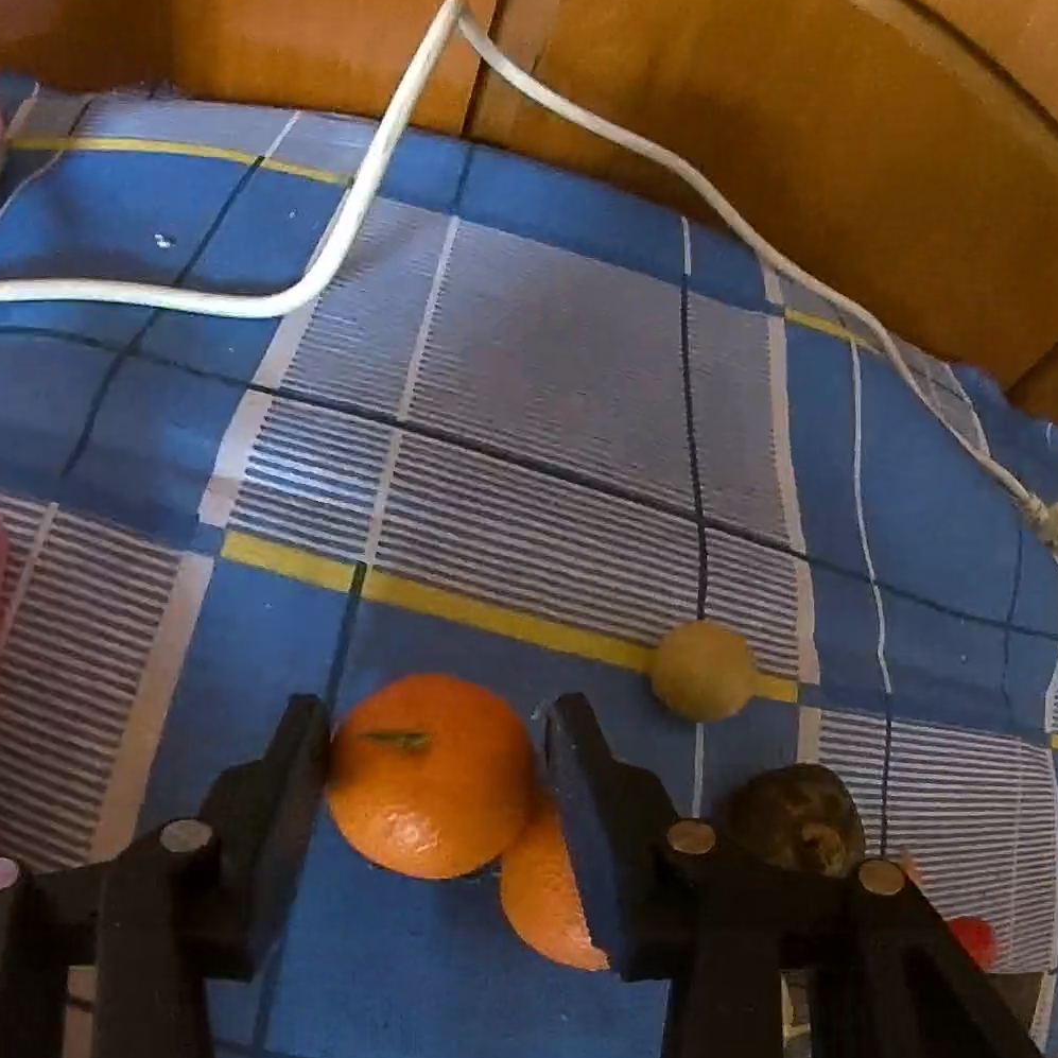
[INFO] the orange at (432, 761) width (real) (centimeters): 3.3
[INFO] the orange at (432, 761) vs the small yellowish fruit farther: small yellowish fruit
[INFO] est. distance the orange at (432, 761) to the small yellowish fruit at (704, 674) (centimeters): 8.2
